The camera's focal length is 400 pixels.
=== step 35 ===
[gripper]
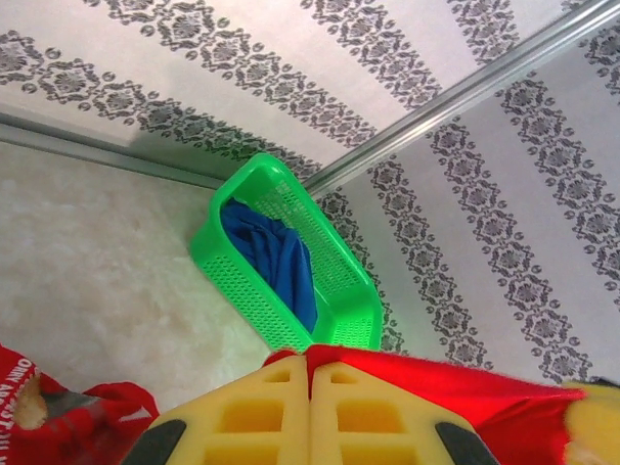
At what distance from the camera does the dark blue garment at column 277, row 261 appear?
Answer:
60.3 cm
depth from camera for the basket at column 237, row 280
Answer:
53.5 cm
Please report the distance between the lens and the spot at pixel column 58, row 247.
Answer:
42.2 cm
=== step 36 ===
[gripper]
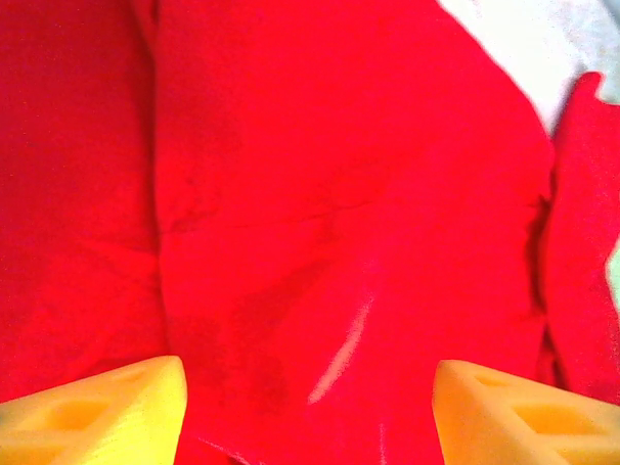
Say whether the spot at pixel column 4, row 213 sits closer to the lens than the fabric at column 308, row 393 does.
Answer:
yep
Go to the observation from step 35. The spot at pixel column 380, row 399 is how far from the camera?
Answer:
7.2 cm
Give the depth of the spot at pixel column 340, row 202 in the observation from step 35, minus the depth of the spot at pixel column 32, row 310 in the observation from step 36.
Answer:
73.1 cm
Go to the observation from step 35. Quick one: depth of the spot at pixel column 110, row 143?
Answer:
54.8 cm
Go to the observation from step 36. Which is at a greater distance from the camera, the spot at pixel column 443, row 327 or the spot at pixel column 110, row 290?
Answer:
the spot at pixel column 443, row 327
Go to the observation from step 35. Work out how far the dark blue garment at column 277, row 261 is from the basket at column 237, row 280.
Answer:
8.6 cm
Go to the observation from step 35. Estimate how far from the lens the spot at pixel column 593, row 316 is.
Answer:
60.0 cm
